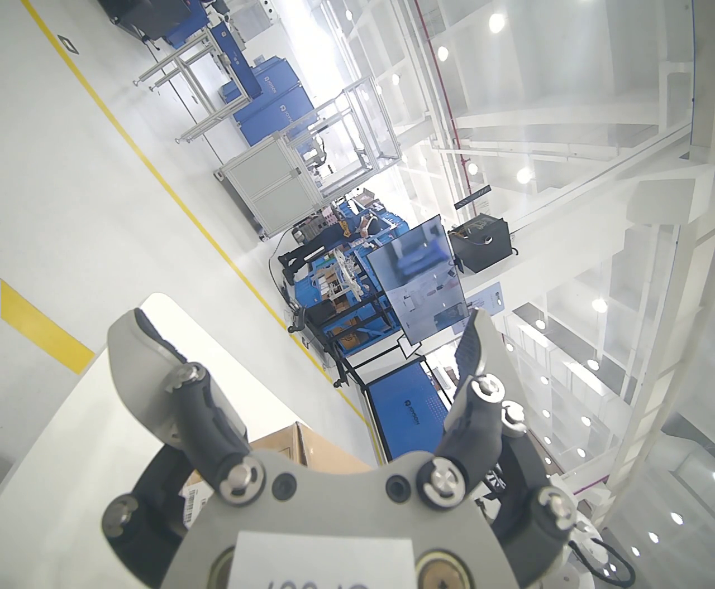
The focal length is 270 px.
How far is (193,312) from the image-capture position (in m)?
1.464

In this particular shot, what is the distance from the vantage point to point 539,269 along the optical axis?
137.87 inches

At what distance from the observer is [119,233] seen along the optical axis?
1.227m

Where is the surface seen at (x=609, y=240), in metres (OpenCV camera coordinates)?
(3.727, -0.823, 3.472)

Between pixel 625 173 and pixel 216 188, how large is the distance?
16.984ft

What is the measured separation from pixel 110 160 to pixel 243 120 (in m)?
5.539

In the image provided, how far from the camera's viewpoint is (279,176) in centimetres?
301.6

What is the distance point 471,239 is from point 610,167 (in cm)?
232.9

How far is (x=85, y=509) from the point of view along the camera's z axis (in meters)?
0.213

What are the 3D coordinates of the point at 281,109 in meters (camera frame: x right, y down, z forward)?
(-1.333, -4.258, 5.831)

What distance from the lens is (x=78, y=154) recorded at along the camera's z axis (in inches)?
46.86

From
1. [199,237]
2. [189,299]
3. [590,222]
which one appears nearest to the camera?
[189,299]

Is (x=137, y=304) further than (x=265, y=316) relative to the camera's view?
No

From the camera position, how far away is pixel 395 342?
12.160 ft

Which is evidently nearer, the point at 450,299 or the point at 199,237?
the point at 199,237

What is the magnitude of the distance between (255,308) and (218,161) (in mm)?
2278

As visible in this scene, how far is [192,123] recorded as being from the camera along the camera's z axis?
120.59 inches

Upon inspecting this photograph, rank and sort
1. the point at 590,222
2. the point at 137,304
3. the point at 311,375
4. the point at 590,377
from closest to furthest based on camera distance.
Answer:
the point at 137,304, the point at 311,375, the point at 590,222, the point at 590,377

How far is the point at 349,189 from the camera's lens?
3317 mm

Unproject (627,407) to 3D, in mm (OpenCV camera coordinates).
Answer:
(6406, 2420, 5447)

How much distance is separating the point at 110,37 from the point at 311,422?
3.773m

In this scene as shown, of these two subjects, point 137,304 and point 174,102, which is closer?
point 137,304

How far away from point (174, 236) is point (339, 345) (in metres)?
2.409
